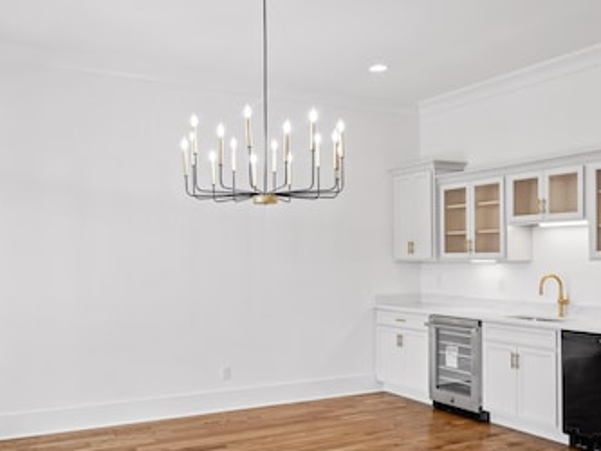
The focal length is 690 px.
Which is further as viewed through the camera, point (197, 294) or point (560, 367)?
point (197, 294)

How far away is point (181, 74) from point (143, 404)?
280cm

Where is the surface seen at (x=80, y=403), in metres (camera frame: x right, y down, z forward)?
(-1.76, 1.43, 5.43)

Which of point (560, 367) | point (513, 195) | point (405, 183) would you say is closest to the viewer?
point (560, 367)

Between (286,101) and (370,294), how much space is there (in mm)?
2092

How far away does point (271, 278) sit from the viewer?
21.0 ft

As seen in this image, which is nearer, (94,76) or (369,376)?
(94,76)

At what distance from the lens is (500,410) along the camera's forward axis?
545 cm

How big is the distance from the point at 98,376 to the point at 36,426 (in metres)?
0.59

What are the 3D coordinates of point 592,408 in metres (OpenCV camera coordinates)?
(2.01, 1.26, 4.71)

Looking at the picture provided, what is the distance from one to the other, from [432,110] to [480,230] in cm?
157

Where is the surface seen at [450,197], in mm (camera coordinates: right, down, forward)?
(1410, -255, 6568)

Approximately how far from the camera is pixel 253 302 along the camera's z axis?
20.7ft

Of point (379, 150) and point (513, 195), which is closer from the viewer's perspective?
point (513, 195)

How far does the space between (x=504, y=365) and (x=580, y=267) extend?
3.28 ft

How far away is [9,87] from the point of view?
17.4 feet

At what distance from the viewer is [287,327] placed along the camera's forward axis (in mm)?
6468

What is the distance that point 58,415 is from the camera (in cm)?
532

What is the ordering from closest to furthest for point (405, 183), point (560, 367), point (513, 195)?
point (560, 367), point (513, 195), point (405, 183)

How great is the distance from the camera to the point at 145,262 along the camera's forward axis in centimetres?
578

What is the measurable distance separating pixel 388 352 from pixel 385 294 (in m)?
0.63

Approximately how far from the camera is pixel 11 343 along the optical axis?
5.20 meters

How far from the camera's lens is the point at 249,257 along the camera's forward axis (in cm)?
631
